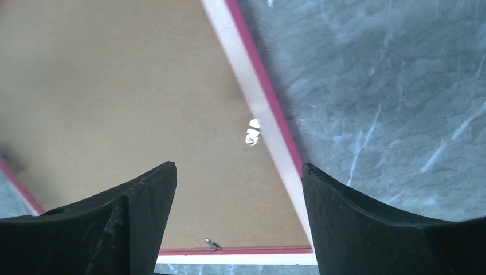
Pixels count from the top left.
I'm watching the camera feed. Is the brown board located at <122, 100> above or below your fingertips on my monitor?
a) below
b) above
b

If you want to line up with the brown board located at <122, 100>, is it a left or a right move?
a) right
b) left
b

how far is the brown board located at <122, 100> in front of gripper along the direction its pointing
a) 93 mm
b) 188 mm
a

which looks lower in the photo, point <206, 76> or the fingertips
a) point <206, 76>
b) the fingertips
b

